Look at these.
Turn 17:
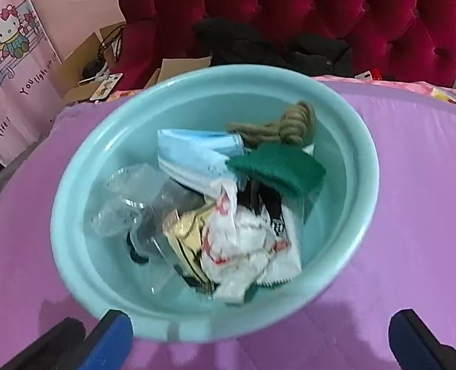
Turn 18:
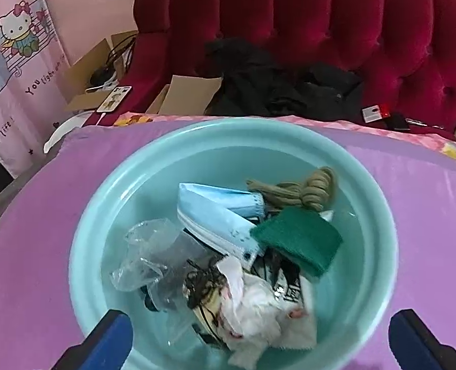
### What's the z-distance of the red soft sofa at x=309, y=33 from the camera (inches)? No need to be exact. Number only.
36

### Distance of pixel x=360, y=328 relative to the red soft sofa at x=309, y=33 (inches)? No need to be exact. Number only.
39

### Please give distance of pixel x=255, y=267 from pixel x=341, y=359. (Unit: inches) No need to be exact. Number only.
4

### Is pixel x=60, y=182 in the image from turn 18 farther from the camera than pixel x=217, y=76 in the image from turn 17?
Yes

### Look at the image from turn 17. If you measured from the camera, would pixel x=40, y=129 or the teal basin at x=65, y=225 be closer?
teal basin at x=65, y=225

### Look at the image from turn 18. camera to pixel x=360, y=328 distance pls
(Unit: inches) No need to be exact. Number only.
7

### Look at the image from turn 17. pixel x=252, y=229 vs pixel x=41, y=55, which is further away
pixel x=41, y=55

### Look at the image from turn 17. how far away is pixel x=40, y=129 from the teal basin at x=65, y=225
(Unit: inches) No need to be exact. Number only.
54

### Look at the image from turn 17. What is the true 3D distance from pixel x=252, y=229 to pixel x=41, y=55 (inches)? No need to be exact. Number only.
62

